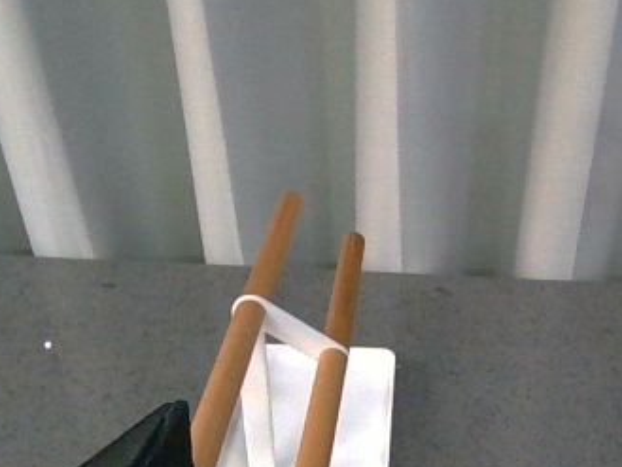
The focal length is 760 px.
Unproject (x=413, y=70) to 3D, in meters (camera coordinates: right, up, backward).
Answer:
(0.080, 0.125, -0.582)

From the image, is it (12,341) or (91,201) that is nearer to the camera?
(12,341)

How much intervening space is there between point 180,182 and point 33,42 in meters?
0.163

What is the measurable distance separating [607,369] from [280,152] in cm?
32.6

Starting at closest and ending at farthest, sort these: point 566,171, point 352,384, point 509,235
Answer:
point 352,384 → point 566,171 → point 509,235

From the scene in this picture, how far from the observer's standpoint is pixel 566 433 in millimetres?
487

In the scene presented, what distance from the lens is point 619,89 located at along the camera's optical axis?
569 mm

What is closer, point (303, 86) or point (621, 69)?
point (621, 69)

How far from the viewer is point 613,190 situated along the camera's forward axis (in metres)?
0.619

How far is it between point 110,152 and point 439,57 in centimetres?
30.1

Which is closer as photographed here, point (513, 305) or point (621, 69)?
point (621, 69)

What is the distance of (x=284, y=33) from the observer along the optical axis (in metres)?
0.616

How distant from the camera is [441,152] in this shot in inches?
24.67

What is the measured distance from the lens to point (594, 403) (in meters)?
0.512

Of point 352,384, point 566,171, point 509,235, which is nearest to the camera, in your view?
point 352,384

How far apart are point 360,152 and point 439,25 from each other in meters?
0.126

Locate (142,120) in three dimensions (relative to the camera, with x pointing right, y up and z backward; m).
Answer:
(-0.143, 0.098, -0.690)

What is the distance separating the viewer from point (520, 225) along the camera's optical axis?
26.00 inches

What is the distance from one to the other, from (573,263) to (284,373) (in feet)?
0.925

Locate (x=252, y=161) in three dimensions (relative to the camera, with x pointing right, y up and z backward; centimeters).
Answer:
(-4.7, 6.0, -65.3)

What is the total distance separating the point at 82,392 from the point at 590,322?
0.397 meters

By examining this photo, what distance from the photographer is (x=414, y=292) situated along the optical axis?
655 mm

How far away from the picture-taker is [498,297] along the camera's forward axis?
64.0 cm
